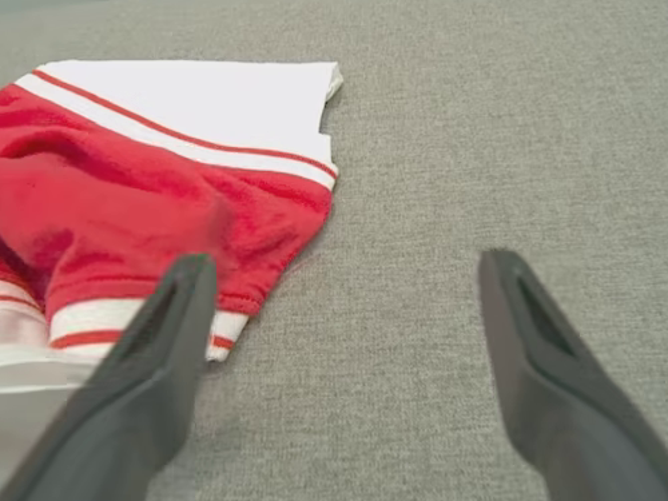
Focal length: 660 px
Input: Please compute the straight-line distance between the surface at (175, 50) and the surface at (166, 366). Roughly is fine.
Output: Around 0.32 m.
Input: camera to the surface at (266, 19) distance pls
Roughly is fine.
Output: I'd estimate 0.39 m.
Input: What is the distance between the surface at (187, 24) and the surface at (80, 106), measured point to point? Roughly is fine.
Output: About 0.13 m, straight-line.
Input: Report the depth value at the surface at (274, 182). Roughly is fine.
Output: Close to 0.26 m.
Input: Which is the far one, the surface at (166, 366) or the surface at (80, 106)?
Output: The more distant is the surface at (80, 106).
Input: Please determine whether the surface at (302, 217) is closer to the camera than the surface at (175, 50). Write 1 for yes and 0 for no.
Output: 1
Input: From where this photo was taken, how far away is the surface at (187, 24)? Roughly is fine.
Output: Depth: 0.39 m.
